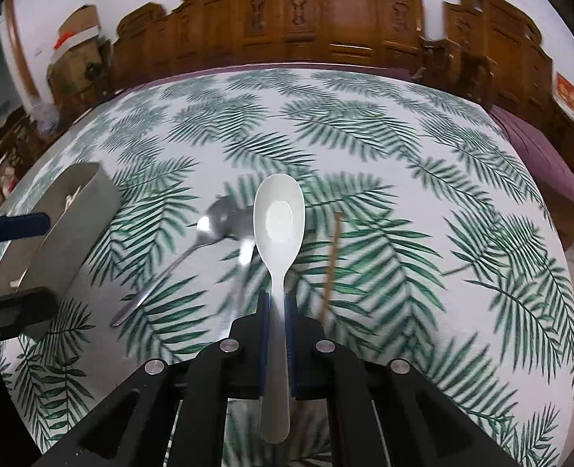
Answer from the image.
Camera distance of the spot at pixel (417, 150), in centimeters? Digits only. 24.8
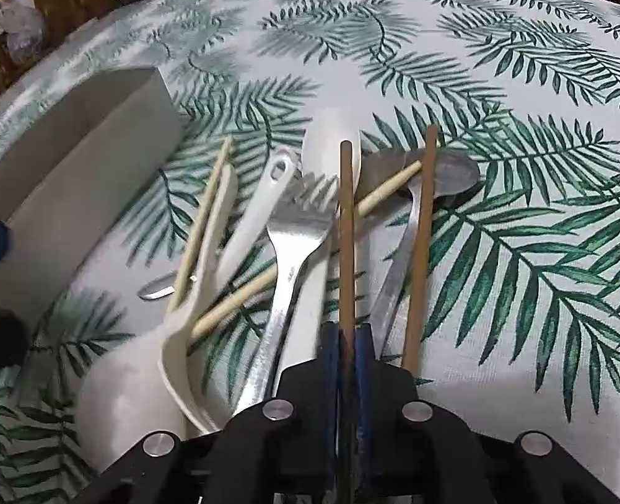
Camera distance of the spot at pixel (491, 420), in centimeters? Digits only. 11.1
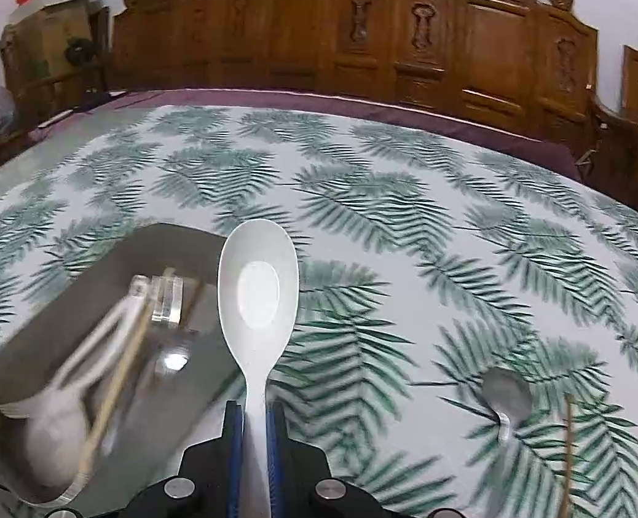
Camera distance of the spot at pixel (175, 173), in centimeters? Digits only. 48.4
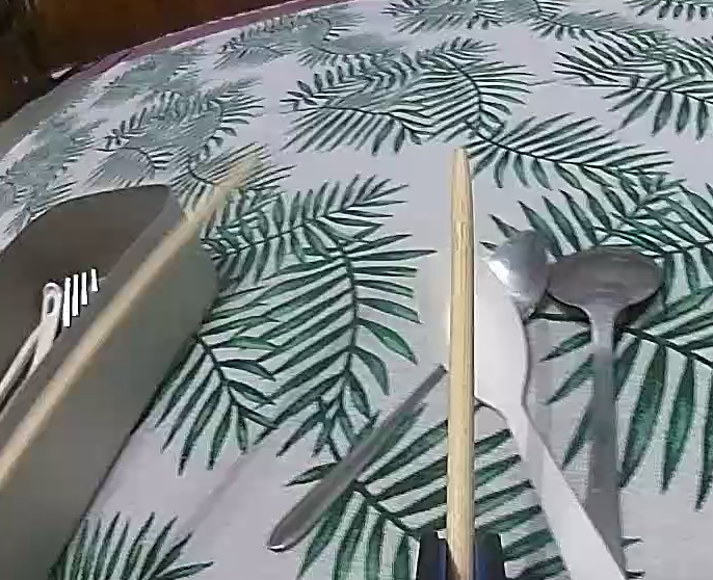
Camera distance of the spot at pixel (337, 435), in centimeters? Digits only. 21.3
